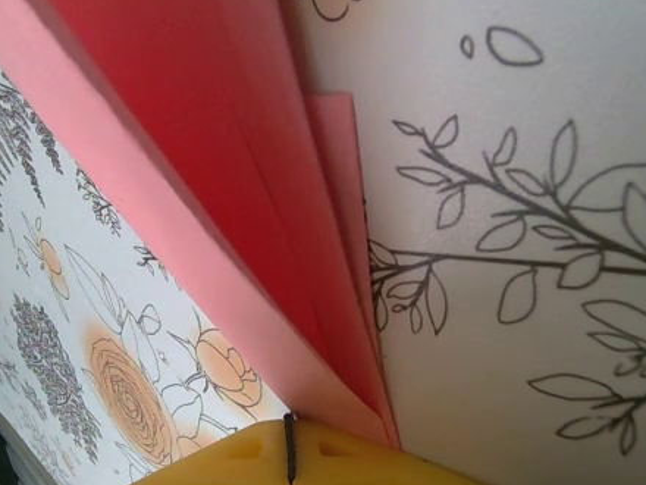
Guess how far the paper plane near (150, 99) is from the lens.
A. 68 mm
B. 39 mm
A.
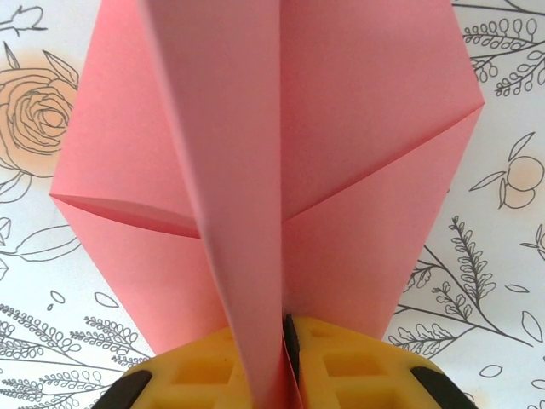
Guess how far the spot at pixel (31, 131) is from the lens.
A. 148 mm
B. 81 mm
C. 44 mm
B.
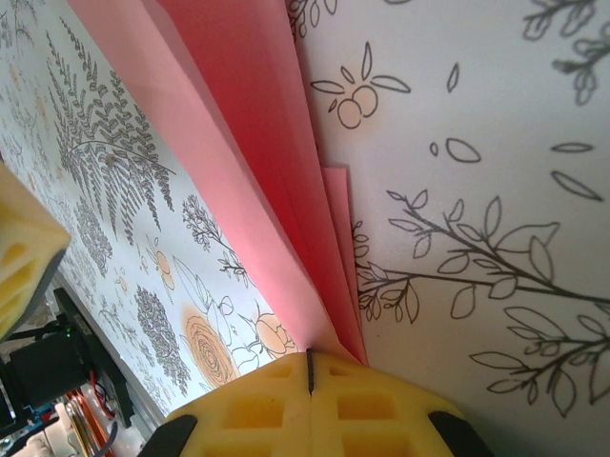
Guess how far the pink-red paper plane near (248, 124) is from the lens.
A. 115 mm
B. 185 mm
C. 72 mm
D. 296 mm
C.
